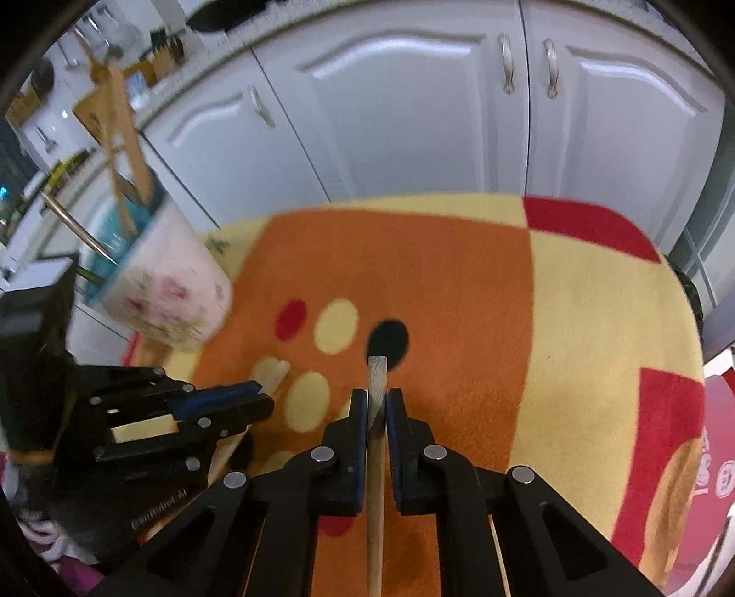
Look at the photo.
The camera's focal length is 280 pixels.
Operator: Can you tell how far point (x=460, y=310) is from the camera, in centimeters?
Robot: 17.5 cm
Operator: Distance of point (x=307, y=151) from the lens, in centimeters?
Robot: 50.5 cm
Operator: Roughly how far is point (x=406, y=254) from point (x=347, y=244) in the actual scene, in centimeters?
Robot: 5.4 cm
Operator: How far away does point (x=544, y=182) sit from the point where this was shot, in centimeters?
Robot: 42.0 cm
Operator: camera to point (x=347, y=244) distance pls
Answer in centimeters.
Robot: 23.1 cm
Operator: Quick one: point (x=546, y=312) or point (x=406, y=254), which is farther out from the camera?
Robot: Point (x=406, y=254)
Operator: How far is point (x=546, y=312) from point (x=443, y=90), in centimeters?
Robot: 40.8 cm
